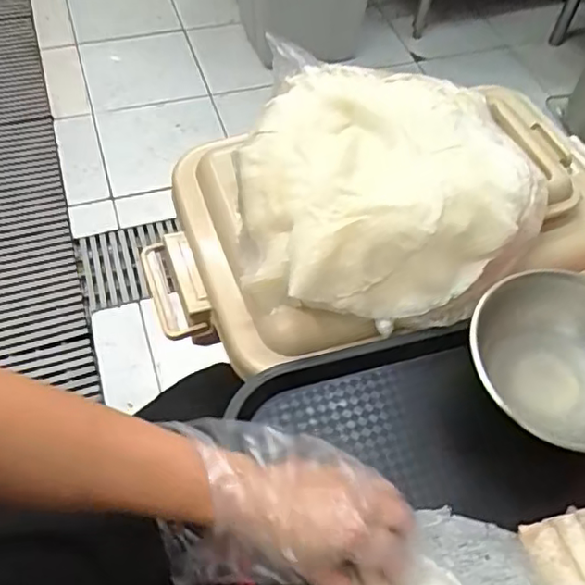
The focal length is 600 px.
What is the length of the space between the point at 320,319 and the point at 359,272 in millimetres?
58

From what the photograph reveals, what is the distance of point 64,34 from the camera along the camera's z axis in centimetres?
179.0

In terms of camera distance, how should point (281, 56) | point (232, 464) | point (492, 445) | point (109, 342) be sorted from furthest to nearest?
1. point (109, 342)
2. point (281, 56)
3. point (492, 445)
4. point (232, 464)

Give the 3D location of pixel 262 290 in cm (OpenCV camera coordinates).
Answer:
(-2.6, -0.2, 51.6)

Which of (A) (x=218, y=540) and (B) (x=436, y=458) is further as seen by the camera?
(B) (x=436, y=458)

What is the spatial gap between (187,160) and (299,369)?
29.1 centimetres

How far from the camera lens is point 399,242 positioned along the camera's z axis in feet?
1.635

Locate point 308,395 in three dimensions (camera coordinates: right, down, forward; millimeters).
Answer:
(13, 85, 496)

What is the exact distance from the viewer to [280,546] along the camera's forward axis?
369mm

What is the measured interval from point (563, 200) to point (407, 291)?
0.653ft

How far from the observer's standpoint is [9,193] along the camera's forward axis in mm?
1470

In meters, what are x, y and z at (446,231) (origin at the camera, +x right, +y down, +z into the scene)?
(0.129, -0.051, 0.506)

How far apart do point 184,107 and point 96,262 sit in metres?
0.462

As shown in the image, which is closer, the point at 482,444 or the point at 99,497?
the point at 99,497

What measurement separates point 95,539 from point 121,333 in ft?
2.727

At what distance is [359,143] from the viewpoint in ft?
1.734

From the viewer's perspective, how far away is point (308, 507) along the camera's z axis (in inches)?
14.79

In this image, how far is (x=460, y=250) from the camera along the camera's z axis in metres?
0.512

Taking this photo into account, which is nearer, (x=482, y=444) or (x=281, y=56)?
(x=482, y=444)

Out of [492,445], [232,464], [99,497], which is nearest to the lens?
[99,497]

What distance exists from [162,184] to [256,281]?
3.239ft

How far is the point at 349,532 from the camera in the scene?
0.373m

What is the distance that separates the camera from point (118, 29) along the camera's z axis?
70.62 inches
